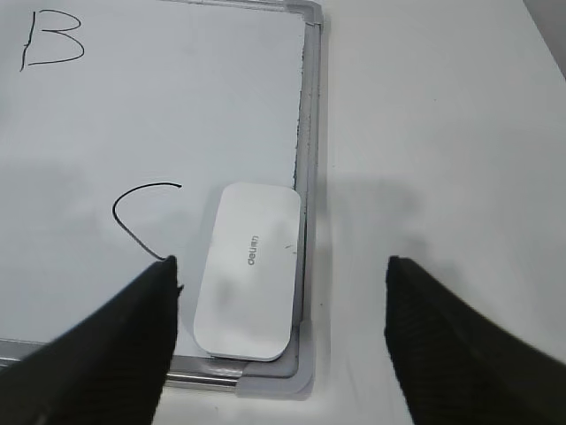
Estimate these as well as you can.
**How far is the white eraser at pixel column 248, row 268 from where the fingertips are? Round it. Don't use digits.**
Seventeen centimetres.

